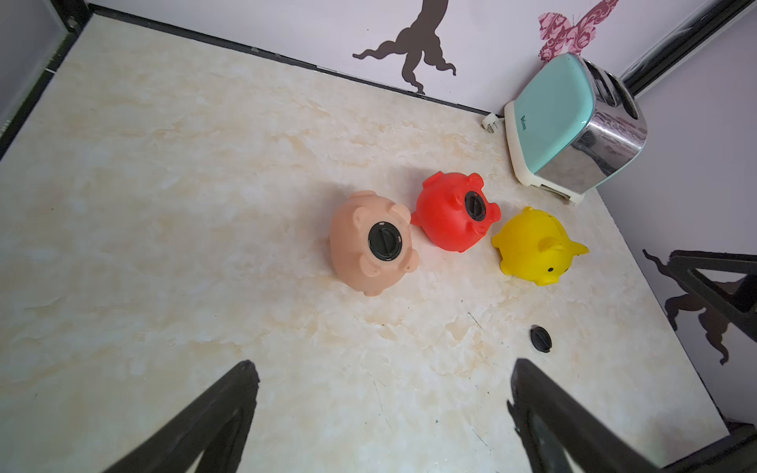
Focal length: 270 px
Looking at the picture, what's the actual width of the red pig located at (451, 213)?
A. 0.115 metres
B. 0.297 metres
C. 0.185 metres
A
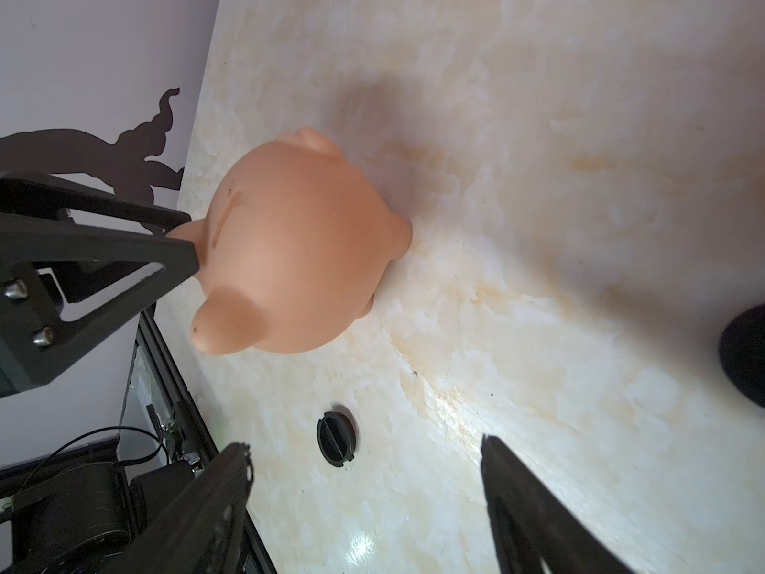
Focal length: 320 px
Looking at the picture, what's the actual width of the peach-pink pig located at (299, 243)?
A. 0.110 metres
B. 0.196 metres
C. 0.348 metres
A
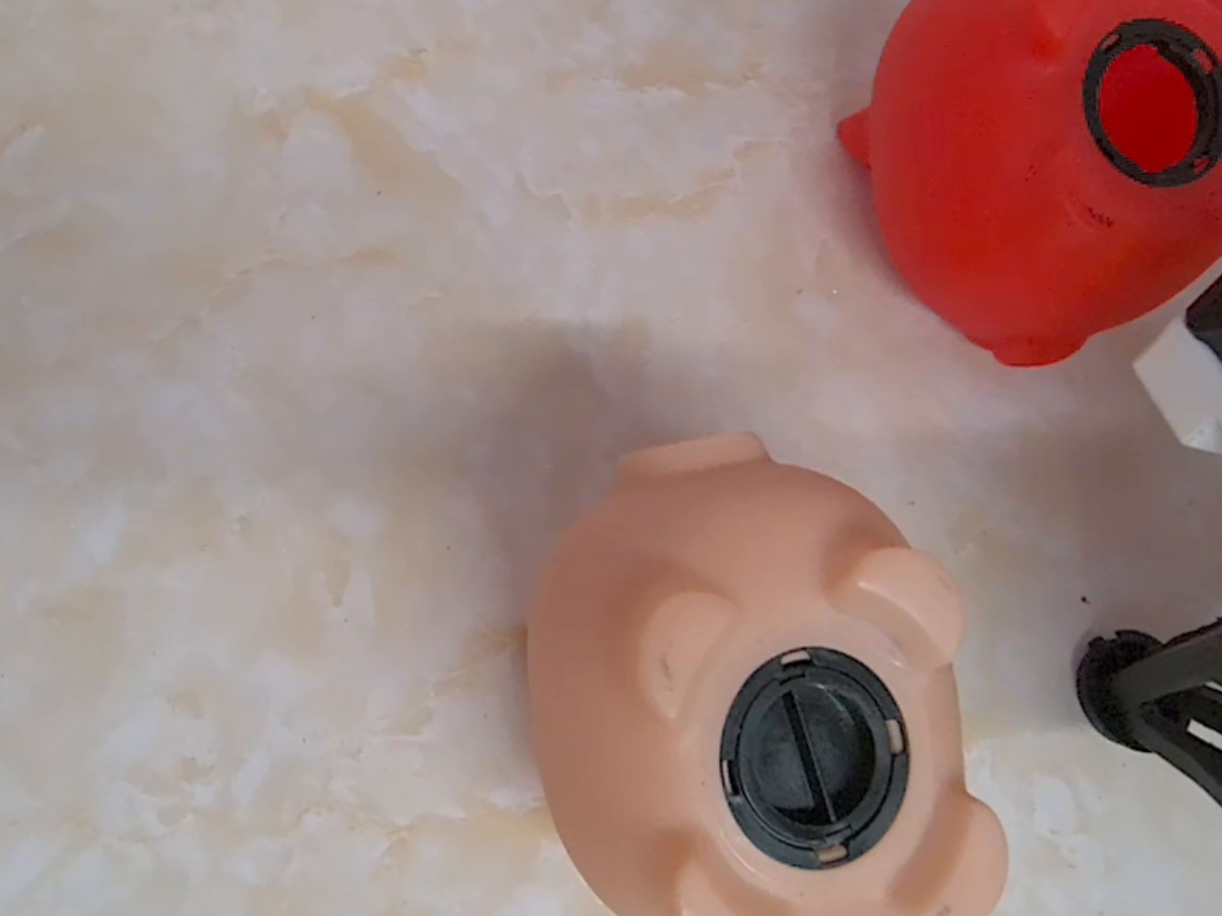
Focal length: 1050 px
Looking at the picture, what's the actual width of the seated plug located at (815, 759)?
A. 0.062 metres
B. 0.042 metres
B
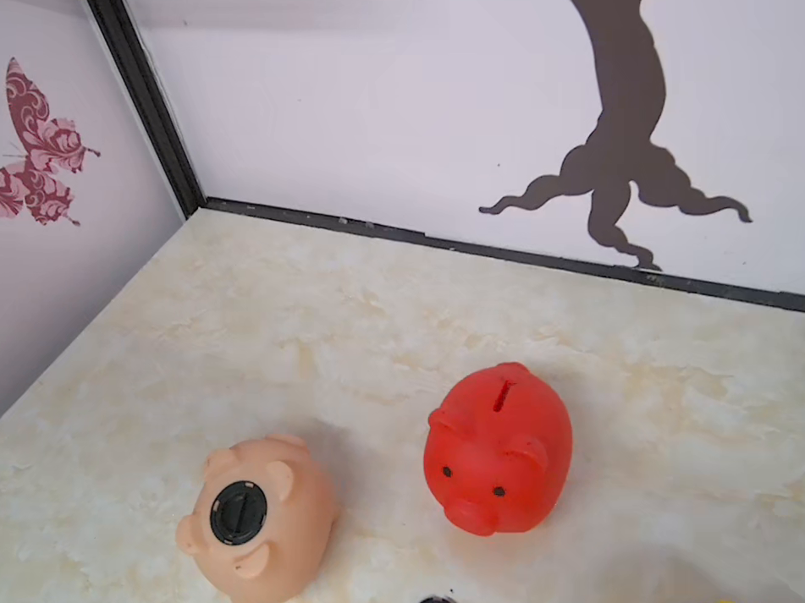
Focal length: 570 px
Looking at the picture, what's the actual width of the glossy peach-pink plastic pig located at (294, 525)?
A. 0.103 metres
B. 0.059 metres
A
